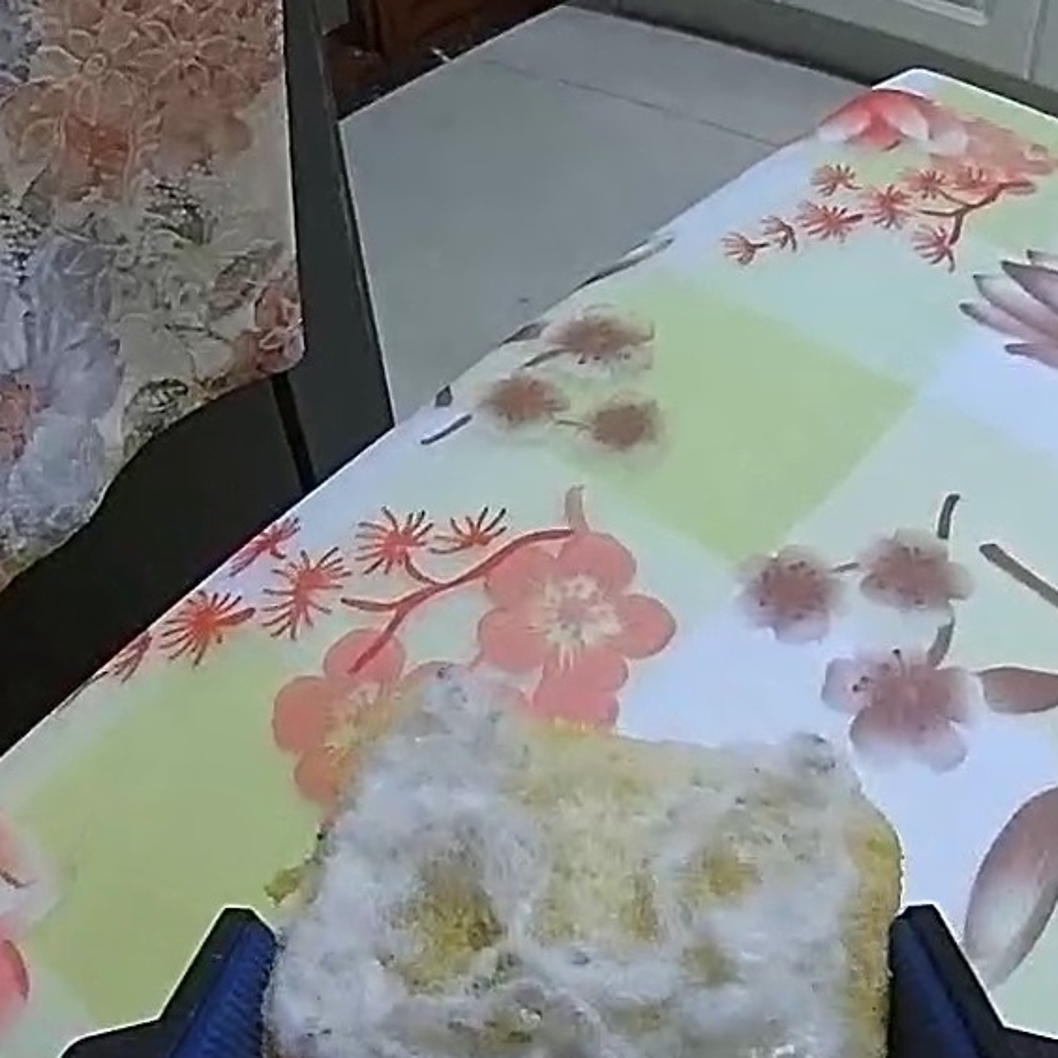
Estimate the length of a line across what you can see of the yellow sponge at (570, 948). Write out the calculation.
Real size ≈ 6.3 cm
Opposite edges: (291, 891), (886, 1014)
Size in pixels = sqrt((886 - 291)^2 + (1014 - 891)^2) = 608 px
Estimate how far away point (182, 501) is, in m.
0.559
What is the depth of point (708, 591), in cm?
17.5
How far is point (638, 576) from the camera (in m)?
0.177
